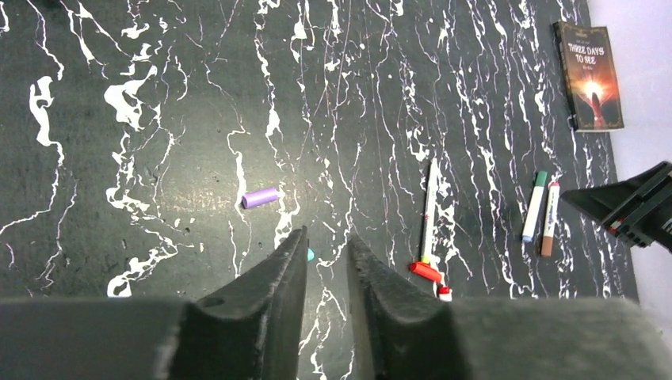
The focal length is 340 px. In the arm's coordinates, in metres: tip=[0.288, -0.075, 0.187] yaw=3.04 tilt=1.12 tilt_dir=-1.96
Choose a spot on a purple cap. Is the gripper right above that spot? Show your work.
Purple cap: at (255, 198)
Where the gripper would land: (227, 243)
Gap right in the picture ~ 0.020 m
Gap up in the picture ~ 0.041 m
Picture right, in the arm's axes = (cos(yaw), sin(yaw)) = (cos(3.04), sin(3.04)) = (-0.995, 0.101)
Picture up, in the arm's axes = (-sin(yaw), cos(yaw)) = (-0.101, -0.995)
Move = gap right * picture right + gap up * picture up = 0.020 * (-0.995, 0.101) + 0.041 * (-0.101, -0.995) = (-0.024, -0.039) m
Goal = tip + move = (0.288, -0.075) + (-0.024, -0.039) = (0.264, -0.114) m
Distance to move = sqrt((-0.024)**2 + (-0.039)**2) = 0.046 m
Lined up (within 0.02 m)? 0.046 >= 0.02, so no
